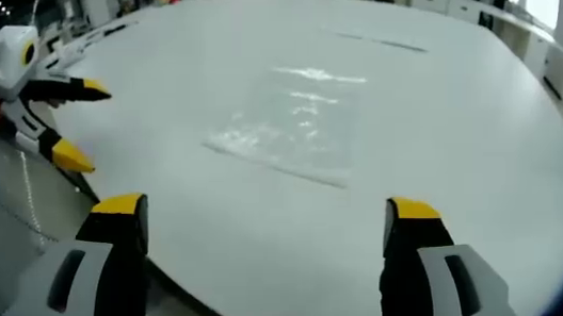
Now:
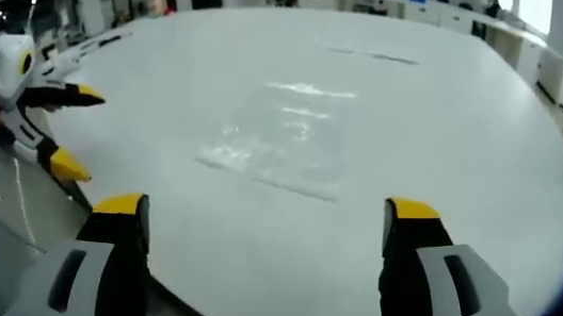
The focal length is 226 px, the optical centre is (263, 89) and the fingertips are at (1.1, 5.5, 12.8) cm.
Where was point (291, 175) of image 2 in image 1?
[299, 162]
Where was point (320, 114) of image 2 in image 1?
[329, 99]
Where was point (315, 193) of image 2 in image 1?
[323, 179]
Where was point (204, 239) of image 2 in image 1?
[209, 227]
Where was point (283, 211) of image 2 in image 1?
[291, 198]
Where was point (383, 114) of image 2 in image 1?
[392, 100]
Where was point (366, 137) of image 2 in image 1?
[375, 123]
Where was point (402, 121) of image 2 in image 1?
[411, 108]
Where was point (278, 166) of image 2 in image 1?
[287, 152]
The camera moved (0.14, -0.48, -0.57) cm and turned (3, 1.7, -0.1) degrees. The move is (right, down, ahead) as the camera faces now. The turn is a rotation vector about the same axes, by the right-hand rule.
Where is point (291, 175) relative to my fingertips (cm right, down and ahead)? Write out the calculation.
Match in image 1: (299, 162)
Lens distortion: small
Without the rotation = (299, 162) rotated by (-3, -1.7, 0.1) degrees = (293, 175)
Parallax in x = 293 − 291 = 2 px, too small to triangulate
Estimated depth ≈ 22.8 cm
Right of the camera ≈ 3.0 cm
Down from the camera ≈ 9.3 cm
From the fingertips = (right, down, depth) − fingertips = (3.0, 9.3, 22.8) − (1.1, 5.5, 12.8) = (1.9, 3.8, 10.0) cm
Between the fingers? no
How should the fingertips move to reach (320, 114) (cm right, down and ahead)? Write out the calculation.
Match in image 1: (329, 99)
Lens distortion: small
Without the rotation = (329, 99) rotated by (-3, -1.7, 0.1) degrees = (322, 111)
Parallax in y = 111 − 114 = -3 px, too small to triangulate
Estimated depth ≈ 32.1 cm
Right of the camera ≈ 8.3 cm
Down from the camera ≈ 3.7 cm
From the fingertips = (right, down, depth) − fingertips = (8.3, 3.7, 32.1) − (1.1, 5.5, 12.8) = (7.2, -1.8, 19.3) cm
Between the fingers? no
